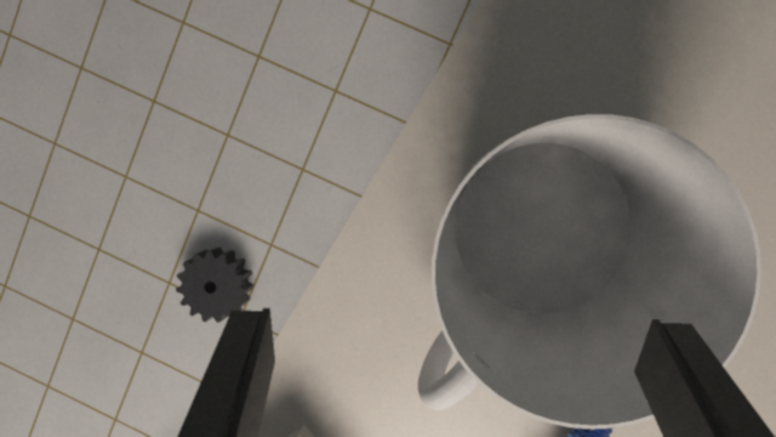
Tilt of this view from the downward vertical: 9°
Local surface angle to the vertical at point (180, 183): 90°
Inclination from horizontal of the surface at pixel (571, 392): 88°
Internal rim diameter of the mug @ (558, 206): 9.1 centimetres
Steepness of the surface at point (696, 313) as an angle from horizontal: 88°
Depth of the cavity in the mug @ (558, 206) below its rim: 10.4 centimetres
